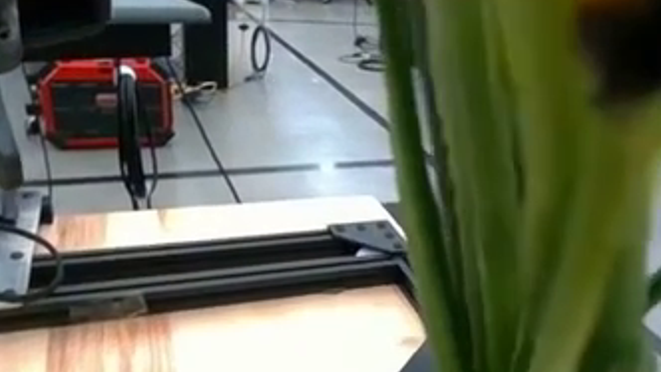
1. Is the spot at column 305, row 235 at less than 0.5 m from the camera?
no
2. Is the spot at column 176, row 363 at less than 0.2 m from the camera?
no
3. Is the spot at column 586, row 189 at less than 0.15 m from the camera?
yes
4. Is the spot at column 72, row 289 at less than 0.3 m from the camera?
no
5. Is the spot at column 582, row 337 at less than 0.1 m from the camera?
yes
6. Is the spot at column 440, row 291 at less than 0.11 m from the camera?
yes
